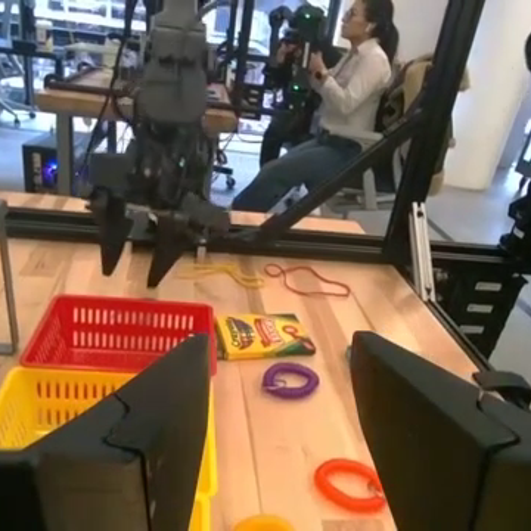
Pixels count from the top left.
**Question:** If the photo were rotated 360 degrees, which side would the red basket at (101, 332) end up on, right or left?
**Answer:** left

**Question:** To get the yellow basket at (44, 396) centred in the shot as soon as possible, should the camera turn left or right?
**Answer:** left

